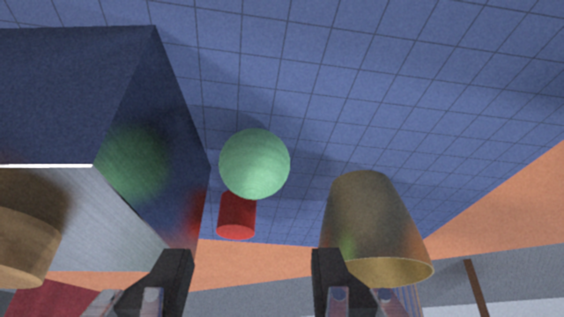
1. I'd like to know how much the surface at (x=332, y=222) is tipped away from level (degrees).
78
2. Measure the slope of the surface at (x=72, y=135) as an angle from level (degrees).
90
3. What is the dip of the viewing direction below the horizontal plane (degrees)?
36
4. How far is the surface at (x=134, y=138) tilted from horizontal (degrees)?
90
